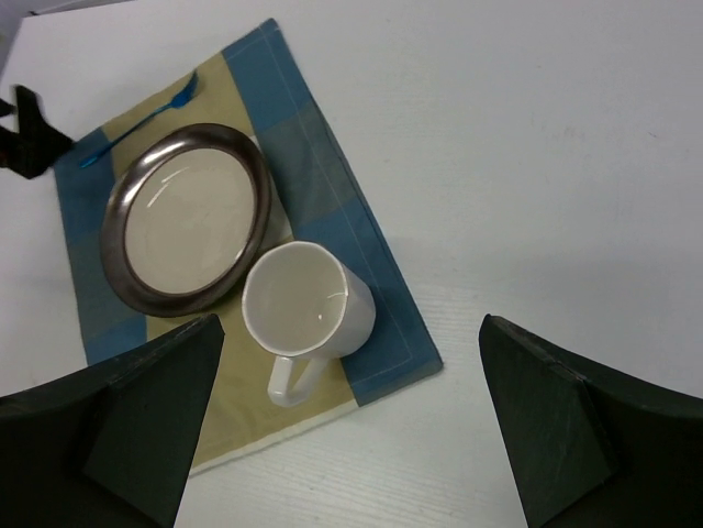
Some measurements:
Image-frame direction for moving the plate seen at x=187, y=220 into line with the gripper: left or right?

Right

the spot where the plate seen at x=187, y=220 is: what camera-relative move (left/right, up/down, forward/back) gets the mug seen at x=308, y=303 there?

146mm to the left; 83mm up; 107mm forward

